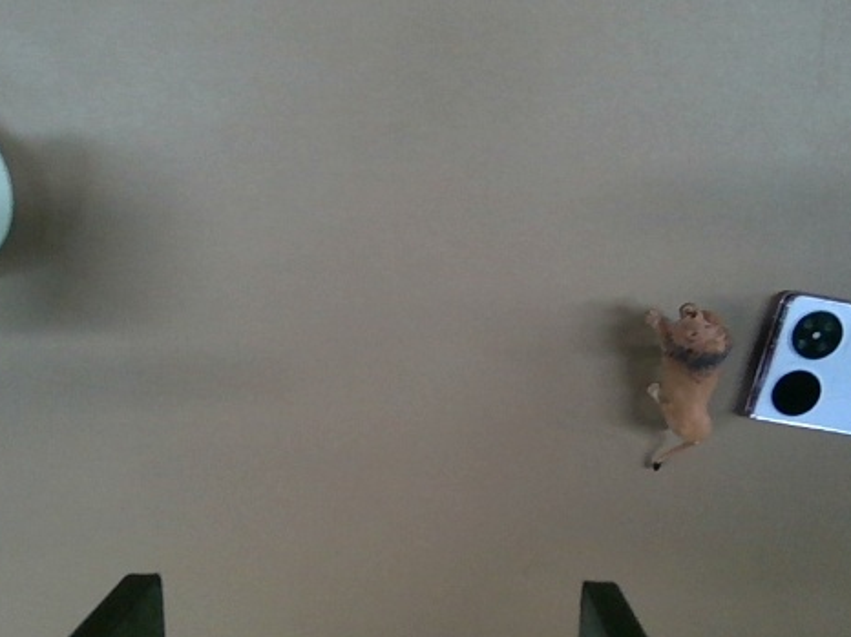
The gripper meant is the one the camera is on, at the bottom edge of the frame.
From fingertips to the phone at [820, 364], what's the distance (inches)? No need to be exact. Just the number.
15
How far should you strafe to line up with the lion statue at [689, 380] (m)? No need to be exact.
0.17 to the right
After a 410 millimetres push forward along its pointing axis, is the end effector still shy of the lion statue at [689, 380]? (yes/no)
No
